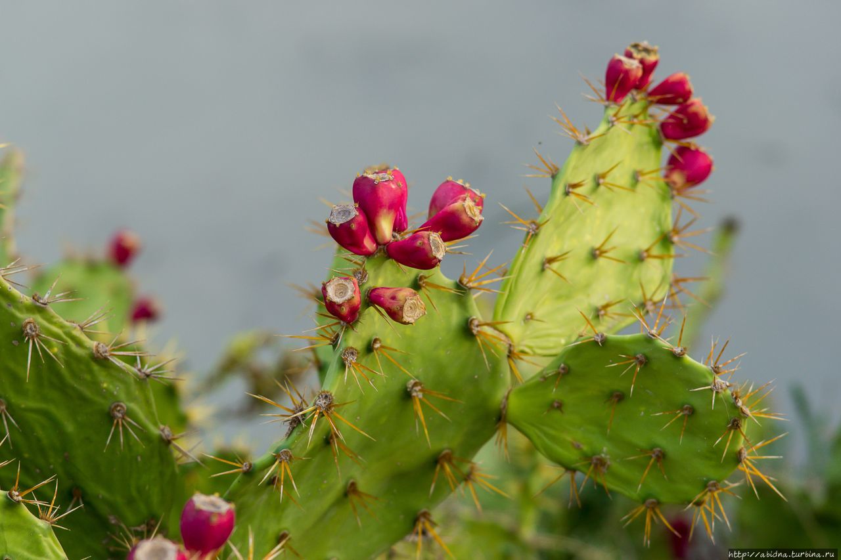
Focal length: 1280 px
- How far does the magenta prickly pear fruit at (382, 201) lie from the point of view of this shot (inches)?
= 27.9
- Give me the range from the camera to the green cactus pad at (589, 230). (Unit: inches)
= 35.0
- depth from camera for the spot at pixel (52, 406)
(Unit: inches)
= 29.6
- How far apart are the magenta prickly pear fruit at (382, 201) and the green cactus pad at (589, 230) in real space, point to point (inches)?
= 9.0
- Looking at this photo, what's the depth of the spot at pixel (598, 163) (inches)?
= 34.9
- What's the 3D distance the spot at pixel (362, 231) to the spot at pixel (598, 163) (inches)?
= 9.6
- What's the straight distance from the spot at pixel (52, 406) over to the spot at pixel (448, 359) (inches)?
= 9.4
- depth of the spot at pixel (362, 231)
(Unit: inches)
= 27.8
